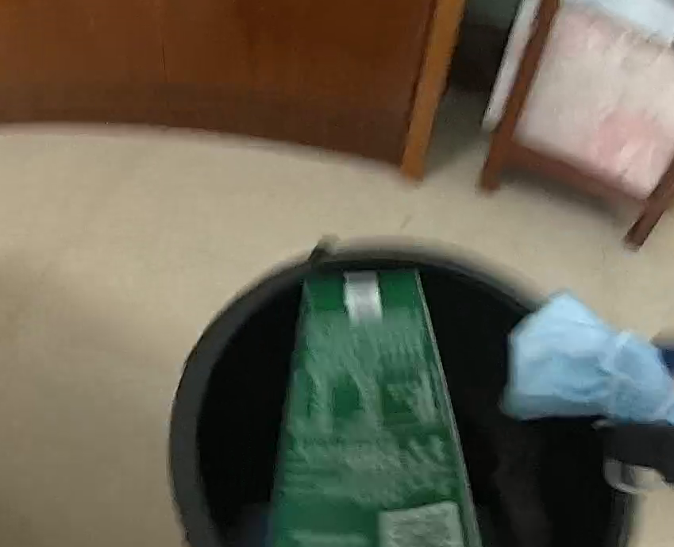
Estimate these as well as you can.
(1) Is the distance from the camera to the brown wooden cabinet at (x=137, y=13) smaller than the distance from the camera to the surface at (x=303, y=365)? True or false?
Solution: False.
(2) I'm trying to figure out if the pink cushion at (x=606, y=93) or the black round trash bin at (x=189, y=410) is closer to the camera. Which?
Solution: The black round trash bin.
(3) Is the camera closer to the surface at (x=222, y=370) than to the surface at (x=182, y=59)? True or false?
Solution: True.
